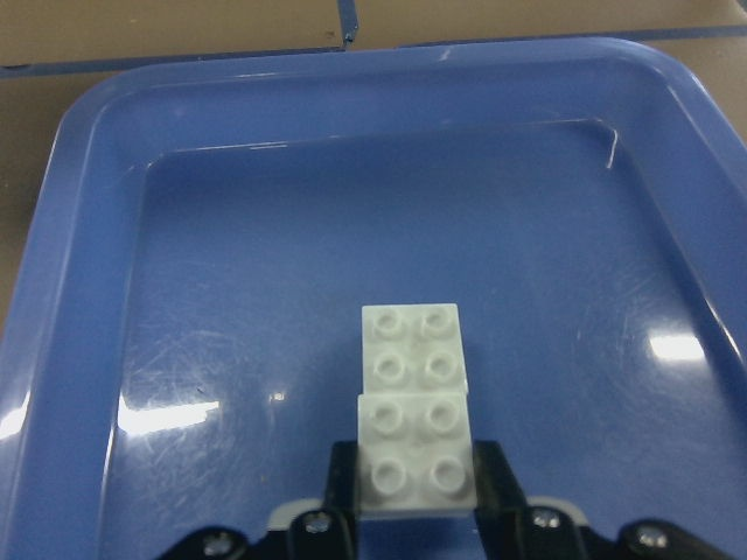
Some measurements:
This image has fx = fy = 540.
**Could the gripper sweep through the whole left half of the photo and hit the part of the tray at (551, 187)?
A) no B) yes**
A

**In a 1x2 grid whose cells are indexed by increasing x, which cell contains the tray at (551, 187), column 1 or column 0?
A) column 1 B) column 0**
A

